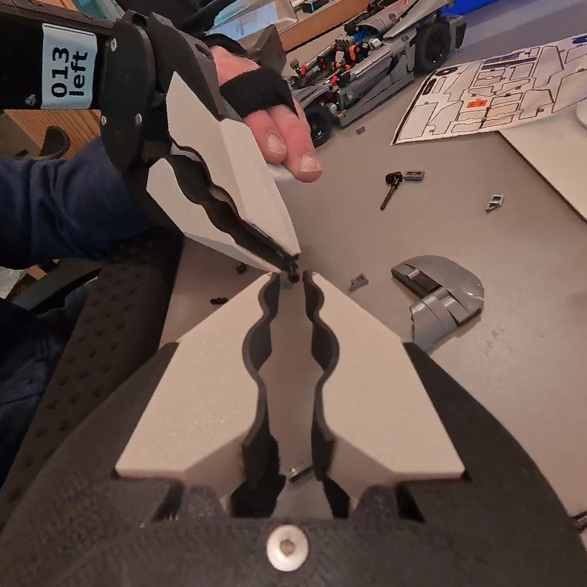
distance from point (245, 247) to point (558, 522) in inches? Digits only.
5.2
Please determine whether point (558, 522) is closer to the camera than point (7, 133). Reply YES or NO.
YES
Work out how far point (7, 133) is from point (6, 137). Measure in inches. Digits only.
1.6
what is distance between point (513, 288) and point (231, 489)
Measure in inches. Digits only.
8.1
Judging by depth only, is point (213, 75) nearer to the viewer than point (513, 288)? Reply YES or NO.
YES
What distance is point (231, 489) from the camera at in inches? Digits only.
2.8
